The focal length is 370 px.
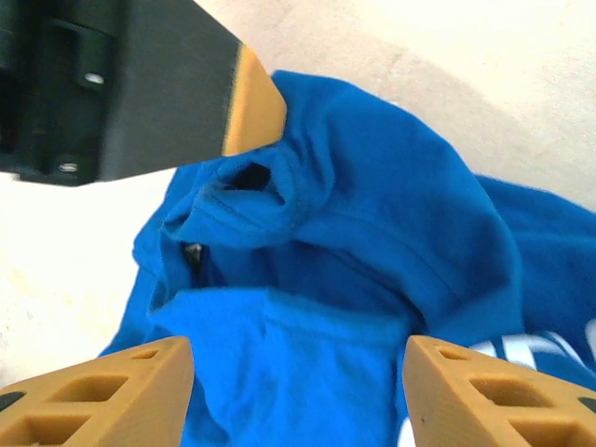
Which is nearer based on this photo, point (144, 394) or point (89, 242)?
point (144, 394)

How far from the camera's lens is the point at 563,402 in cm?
6.2

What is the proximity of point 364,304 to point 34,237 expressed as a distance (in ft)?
1.03

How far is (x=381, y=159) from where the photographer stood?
14.5 cm

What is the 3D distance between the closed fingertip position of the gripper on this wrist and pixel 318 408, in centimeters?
5.4

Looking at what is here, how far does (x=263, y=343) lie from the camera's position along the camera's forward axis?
5.73 inches

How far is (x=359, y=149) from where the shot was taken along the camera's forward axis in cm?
14.6

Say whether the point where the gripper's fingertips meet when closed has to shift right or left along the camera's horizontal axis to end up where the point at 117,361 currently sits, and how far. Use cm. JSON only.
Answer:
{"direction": "left", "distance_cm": 3.8}

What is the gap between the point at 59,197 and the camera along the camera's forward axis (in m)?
0.32

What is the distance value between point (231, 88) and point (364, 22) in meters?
0.13

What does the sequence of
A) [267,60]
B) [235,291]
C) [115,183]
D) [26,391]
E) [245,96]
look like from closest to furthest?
[26,391]
[245,96]
[235,291]
[267,60]
[115,183]

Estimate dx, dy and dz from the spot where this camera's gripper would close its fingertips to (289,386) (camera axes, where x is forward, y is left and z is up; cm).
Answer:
(4.3, 0.3, -2.8)

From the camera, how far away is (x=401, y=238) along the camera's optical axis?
5.69 inches

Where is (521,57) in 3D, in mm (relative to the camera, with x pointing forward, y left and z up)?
(168, -104, 76)

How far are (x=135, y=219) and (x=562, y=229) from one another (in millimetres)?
257

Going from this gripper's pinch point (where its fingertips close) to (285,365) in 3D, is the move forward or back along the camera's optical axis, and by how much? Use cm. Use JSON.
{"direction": "forward", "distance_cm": 4.3}

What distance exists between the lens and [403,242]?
14.4 centimetres

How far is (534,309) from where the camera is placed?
13.3cm

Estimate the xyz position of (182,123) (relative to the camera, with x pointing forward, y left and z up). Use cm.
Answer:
(10.7, 3.3, 2.9)

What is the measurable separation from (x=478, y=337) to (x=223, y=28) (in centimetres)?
12.7

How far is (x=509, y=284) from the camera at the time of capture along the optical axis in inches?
4.86

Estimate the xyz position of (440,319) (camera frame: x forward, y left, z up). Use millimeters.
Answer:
(135, -53, -36)

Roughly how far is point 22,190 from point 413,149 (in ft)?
1.21

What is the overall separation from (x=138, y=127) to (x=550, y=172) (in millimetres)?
165

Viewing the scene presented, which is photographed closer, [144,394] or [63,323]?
[144,394]

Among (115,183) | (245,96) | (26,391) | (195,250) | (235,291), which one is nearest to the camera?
(26,391)
